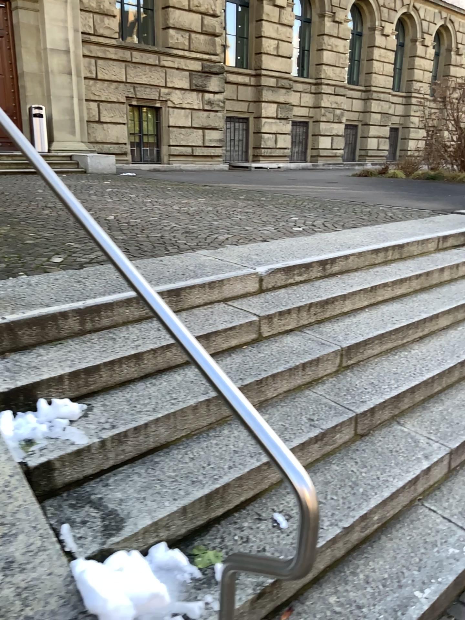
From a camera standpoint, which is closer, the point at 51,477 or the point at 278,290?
the point at 51,477

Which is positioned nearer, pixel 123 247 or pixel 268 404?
pixel 268 404

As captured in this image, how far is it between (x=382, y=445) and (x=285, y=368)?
582 mm

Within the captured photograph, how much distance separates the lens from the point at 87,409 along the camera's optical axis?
6.74ft

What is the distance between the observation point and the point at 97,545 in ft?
5.19

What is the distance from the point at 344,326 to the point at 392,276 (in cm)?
92

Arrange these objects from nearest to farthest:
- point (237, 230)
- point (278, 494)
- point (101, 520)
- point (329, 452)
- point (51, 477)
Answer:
point (101, 520)
point (51, 477)
point (278, 494)
point (329, 452)
point (237, 230)

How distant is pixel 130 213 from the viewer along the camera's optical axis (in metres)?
4.93

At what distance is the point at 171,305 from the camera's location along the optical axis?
2.80 meters

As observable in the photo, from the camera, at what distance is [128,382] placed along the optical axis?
2.28 m

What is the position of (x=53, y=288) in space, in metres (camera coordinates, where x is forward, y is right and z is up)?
(2.68, -0.93, 0.08)

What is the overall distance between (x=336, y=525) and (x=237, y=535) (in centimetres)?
37

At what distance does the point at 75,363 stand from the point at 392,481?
144 centimetres

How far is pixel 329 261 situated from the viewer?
3.78 meters

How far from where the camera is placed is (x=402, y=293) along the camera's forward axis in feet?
12.1

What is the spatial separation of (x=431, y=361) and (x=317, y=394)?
939mm

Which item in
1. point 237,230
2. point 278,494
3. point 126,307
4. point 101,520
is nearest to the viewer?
point 101,520

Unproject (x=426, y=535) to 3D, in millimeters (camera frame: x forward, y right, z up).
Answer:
(2082, 793, -945)

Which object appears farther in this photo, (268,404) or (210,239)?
(210,239)

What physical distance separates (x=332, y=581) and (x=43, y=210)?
13.8 ft

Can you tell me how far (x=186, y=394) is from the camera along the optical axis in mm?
2234

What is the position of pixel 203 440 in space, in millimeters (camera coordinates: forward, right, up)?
(2154, -118, -580)

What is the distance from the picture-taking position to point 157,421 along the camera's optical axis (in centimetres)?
206
